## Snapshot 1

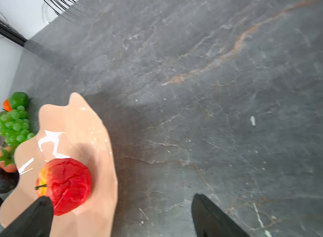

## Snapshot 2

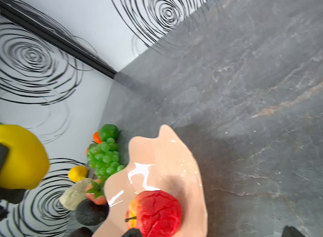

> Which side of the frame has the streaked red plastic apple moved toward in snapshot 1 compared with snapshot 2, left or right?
left
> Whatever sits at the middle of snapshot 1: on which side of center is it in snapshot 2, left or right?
right
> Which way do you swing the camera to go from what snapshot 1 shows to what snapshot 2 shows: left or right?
left
